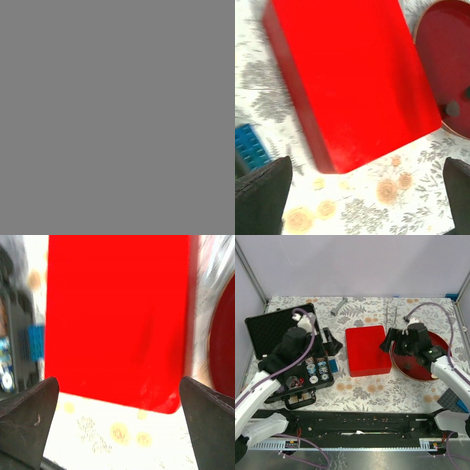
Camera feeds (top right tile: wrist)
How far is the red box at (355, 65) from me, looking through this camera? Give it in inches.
Roughly 14.6 in from the viewpoint.
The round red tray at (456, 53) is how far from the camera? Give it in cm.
Its depth is about 56.6 cm.
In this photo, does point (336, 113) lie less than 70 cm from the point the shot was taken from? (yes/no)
yes
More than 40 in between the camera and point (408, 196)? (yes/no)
no
